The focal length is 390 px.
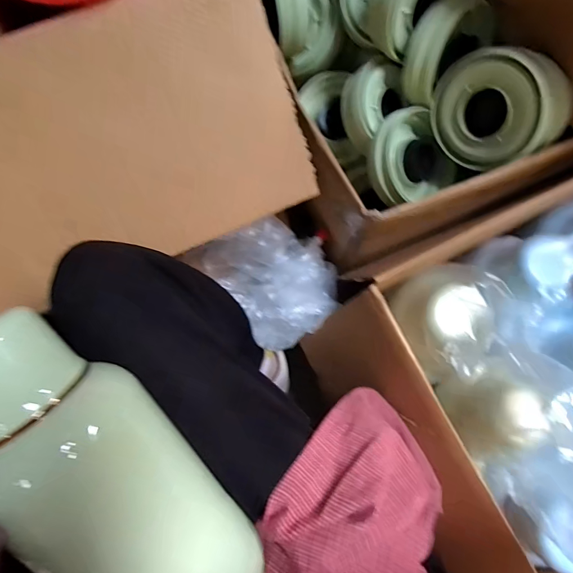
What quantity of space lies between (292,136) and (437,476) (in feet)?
1.360

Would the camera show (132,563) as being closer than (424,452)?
Yes

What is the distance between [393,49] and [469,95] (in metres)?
0.111

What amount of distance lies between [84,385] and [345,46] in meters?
0.603

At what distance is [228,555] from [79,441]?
0.156 metres

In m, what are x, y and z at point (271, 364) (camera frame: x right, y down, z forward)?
(-0.027, 0.133, 0.666)

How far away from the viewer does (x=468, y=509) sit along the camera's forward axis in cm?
42.2

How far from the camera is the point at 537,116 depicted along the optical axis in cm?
42.5

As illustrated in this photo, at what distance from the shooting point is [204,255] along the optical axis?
0.641m

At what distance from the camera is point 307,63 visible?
1.902 ft

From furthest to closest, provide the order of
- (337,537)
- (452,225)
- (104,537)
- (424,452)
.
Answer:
1. (452,225)
2. (424,452)
3. (337,537)
4. (104,537)

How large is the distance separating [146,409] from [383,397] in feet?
0.985

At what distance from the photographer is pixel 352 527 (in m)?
0.328

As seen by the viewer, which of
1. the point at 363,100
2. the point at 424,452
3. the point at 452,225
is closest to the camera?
the point at 424,452

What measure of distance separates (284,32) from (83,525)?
560mm

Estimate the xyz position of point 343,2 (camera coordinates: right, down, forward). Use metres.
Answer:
(0.077, -0.384, 0.520)

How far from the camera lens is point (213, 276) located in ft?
2.189

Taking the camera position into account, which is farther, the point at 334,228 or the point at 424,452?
the point at 334,228

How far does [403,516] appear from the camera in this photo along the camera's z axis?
36.2 centimetres

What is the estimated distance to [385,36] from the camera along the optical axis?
0.473 m

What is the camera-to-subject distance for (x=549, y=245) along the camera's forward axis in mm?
512

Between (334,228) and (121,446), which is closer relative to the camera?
(121,446)

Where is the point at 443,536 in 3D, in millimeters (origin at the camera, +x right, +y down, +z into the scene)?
(166, 266, 424)
